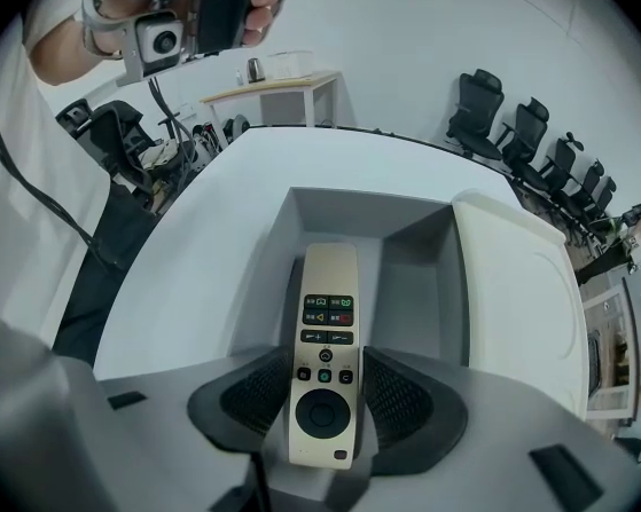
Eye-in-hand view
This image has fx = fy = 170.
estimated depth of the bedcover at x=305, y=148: No bedcover in view.
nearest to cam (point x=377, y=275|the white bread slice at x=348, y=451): White bread slice not found.
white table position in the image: x=211, y=213
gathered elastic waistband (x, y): Can't see any gathered elastic waistband.
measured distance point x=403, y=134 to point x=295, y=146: 92 inches.
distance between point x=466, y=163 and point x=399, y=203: 12 inches.
